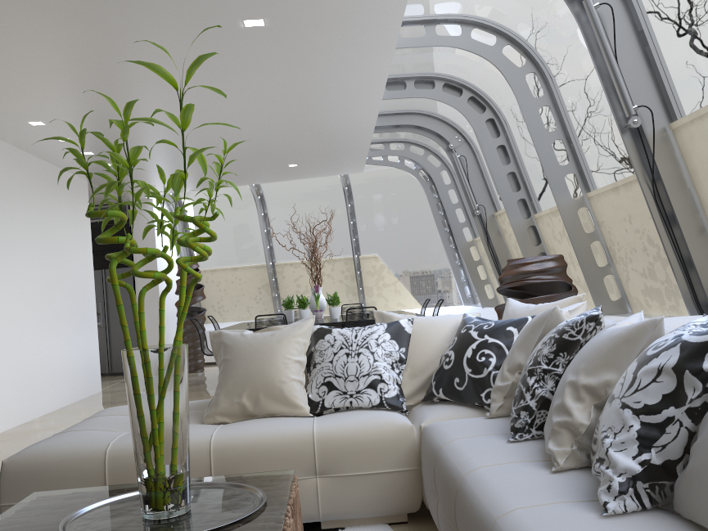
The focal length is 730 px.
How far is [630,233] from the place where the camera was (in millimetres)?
5343

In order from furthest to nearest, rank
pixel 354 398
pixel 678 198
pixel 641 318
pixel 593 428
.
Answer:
pixel 678 198, pixel 354 398, pixel 641 318, pixel 593 428

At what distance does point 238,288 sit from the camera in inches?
518

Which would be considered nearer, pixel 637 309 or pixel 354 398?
pixel 354 398

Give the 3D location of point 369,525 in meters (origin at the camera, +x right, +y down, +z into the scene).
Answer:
(0.07, 1.18, 3.26)

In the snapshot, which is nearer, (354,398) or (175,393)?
(175,393)

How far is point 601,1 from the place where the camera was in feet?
14.2

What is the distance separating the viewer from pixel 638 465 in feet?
5.64

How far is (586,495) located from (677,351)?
461 millimetres

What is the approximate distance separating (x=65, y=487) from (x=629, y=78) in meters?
3.74

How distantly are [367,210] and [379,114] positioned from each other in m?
3.63

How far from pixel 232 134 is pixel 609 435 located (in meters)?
6.72

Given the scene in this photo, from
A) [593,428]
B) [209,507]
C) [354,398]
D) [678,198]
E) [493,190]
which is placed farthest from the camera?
[493,190]

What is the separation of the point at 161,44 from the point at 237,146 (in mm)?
3493

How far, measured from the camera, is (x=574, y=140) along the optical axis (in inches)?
232

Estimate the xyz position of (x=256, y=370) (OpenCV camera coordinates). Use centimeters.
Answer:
(-48, 52, 360)

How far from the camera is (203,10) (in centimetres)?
458

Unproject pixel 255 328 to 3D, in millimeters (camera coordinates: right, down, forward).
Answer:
(-1075, 691, 7960)

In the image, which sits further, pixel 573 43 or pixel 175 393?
pixel 573 43

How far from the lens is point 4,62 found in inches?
207

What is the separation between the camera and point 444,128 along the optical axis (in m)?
8.95

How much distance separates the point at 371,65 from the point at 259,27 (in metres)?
1.26

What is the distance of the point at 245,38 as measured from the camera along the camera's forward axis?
5.12 meters
